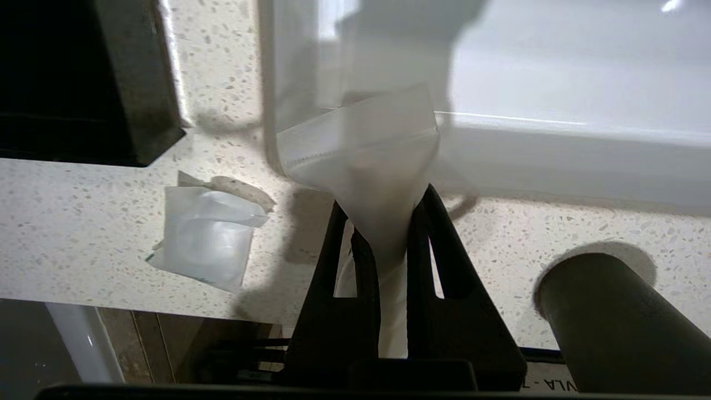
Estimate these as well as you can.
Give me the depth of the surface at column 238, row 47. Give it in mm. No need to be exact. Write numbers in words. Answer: One hundred ninety millimetres.
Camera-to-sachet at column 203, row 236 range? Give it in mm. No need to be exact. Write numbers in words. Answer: Two hundred twenty-four millimetres.
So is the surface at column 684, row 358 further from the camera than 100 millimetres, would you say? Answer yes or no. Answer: Yes.
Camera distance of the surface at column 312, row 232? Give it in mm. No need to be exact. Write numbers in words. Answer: Two hundred forty-four millimetres.
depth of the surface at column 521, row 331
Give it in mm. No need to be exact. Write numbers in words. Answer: Two hundred seventy-nine millimetres.
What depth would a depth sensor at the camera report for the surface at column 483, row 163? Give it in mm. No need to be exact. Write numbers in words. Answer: Two hundred thirteen millimetres.
